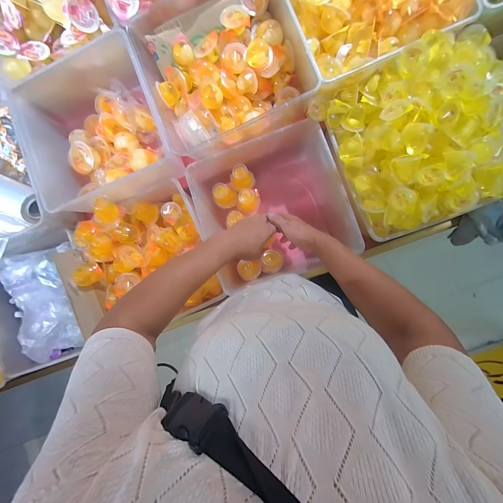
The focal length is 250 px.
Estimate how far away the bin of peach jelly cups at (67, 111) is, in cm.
56.9
